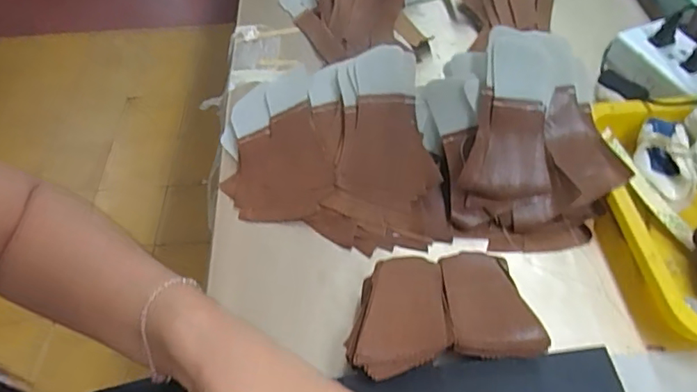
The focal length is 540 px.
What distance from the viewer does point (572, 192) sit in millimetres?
466

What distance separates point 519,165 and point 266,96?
269 millimetres

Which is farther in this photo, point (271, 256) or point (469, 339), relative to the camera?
point (271, 256)

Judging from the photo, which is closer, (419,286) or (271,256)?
(419,286)

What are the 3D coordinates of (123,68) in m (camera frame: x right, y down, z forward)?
(-0.729, -0.413, 1.750)

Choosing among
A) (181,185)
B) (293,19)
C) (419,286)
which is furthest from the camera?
(181,185)

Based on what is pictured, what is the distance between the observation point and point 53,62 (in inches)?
67.31

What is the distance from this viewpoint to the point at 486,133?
484 mm

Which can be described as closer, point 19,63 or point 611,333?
point 611,333

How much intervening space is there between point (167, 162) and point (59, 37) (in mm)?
586

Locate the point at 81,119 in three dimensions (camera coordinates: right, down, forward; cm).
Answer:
(-81.3, -23.4, 164.6)

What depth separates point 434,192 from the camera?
492 mm

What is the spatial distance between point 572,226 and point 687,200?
0.326 feet

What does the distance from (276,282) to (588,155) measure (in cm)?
30.0

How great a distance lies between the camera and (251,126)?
0.553 meters

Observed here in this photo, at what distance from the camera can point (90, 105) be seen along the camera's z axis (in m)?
1.677

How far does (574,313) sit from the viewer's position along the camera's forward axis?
438 mm

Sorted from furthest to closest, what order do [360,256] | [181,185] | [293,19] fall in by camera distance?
[181,185] > [293,19] > [360,256]

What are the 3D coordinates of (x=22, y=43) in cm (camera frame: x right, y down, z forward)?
(-102.2, -47.9, 169.5)

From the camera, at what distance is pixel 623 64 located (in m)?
0.608

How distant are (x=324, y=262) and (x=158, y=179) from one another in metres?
1.244

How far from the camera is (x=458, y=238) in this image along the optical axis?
48.8 centimetres

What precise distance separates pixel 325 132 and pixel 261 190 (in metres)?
0.084
